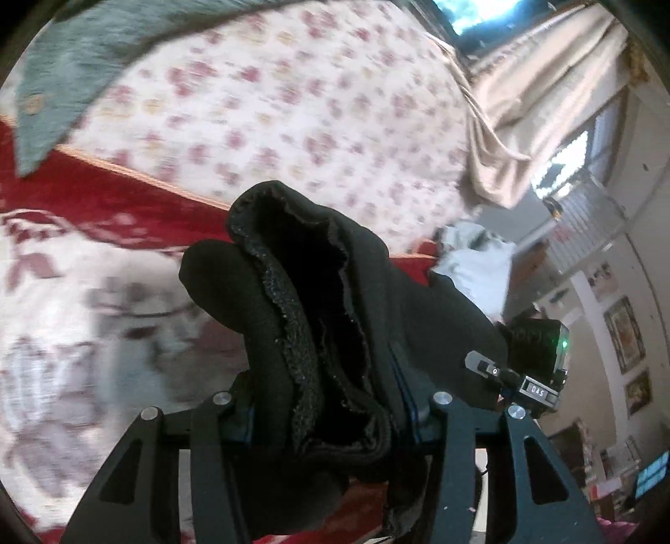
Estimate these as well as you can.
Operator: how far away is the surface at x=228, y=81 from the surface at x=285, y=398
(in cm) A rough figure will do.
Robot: 40
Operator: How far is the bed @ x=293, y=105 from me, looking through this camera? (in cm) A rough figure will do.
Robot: 34
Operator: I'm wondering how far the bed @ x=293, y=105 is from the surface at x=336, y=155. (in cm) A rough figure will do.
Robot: 13
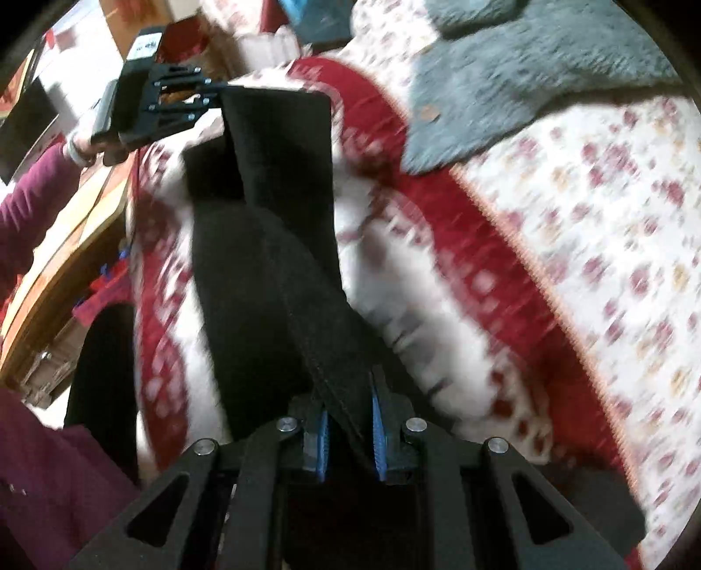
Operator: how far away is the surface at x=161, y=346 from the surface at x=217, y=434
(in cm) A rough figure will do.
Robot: 13
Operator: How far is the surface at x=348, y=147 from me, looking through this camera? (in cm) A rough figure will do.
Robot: 39
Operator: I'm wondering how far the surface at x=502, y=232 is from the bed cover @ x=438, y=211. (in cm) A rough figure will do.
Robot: 9
